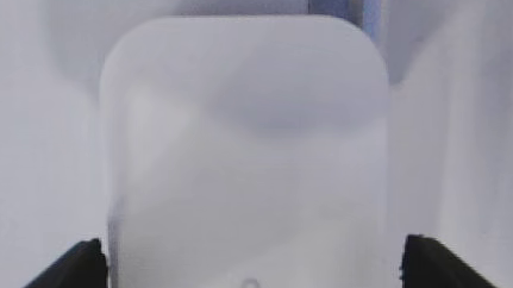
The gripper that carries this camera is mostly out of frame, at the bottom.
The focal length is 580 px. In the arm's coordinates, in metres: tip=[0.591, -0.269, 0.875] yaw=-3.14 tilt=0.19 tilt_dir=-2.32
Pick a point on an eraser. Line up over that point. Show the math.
Eraser: at (245, 164)
Where the gripper would land: (246, 249)
Error right in the picture ≈ 0.000 m
Error up in the picture ≈ 0.019 m
Picture right, in the arm's axes = (cos(yaw), sin(yaw)) = (cos(-3.14), sin(-3.14)) = (-1.000, -0.002)
Picture up, in the arm's axes = (-sin(yaw), cos(yaw)) = (0.002, -1.000)
Move = error right × picture right + error up × picture up = 0.000 × (-1.000, -0.002) + 0.019 × (0.002, -1.000) = (0.000, -0.019) m
New position = tip + move = (0.591, -0.269) + (0.000, -0.019) = (0.591, -0.288) m
Length of the move = √(0.000² + (-0.019)²) = 0.019 m
Lined up to begin with (within 0.02 m)? 0.019 < 0.02, so yes
